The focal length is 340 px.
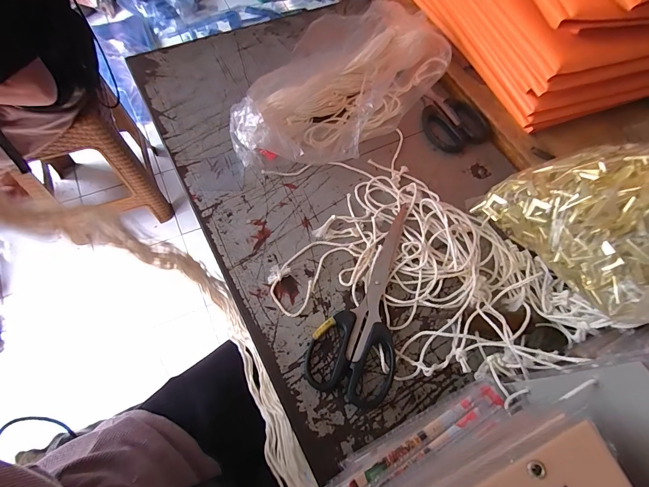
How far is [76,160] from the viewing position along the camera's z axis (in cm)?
128.2

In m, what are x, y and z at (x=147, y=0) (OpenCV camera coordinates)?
(-0.838, -1.145, 1.612)

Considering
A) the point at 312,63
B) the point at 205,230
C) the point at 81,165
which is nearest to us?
the point at 205,230

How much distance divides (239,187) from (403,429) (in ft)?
0.892

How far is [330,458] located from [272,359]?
0.090 m

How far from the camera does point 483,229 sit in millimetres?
351

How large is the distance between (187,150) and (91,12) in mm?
1927

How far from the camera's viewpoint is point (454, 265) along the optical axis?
1.068ft

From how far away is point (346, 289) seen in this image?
322 mm

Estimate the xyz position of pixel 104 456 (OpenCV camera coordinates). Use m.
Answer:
(-0.238, 0.231, 0.357)

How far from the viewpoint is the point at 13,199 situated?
2.842 ft

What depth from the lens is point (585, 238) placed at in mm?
261

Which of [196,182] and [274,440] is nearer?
[196,182]

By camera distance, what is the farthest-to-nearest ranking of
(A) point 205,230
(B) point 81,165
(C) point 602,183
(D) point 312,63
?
(B) point 81,165
(D) point 312,63
(A) point 205,230
(C) point 602,183

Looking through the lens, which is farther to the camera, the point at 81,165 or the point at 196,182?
the point at 81,165

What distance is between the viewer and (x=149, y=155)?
1381mm

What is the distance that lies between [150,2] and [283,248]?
1.924 metres

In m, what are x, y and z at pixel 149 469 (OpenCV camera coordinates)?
(-0.190, 0.247, 0.359)

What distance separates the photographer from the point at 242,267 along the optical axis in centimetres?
32.3

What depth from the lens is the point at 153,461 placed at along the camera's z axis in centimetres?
37.2

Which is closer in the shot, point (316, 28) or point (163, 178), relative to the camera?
point (316, 28)

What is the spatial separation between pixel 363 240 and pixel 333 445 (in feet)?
0.603

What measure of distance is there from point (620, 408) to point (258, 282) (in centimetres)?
27.5
